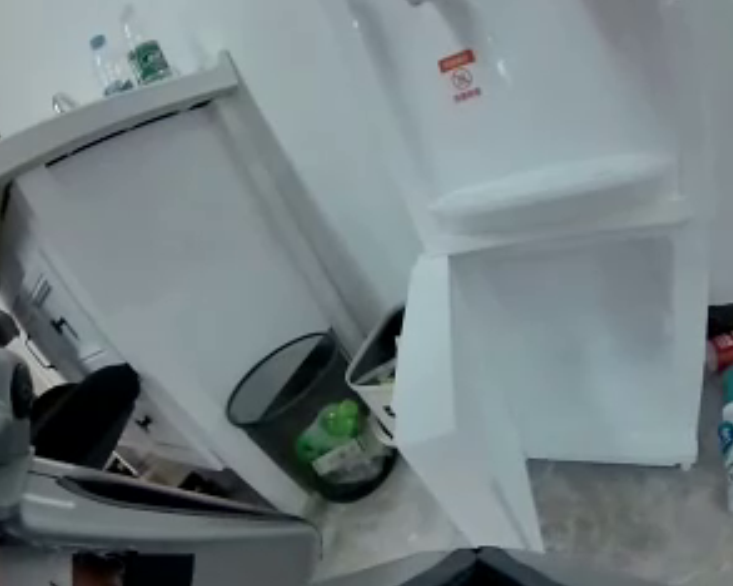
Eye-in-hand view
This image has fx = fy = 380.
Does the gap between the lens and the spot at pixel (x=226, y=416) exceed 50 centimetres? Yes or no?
Yes.
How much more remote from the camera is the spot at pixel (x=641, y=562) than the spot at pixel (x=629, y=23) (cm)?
9.5
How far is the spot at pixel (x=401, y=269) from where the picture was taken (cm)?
79.8
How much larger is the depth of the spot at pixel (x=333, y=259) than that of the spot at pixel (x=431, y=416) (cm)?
67.1
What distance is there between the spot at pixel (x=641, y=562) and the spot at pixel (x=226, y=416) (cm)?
68.4
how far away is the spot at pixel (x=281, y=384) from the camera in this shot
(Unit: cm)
79.8
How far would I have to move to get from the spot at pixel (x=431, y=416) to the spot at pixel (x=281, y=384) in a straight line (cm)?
63.9
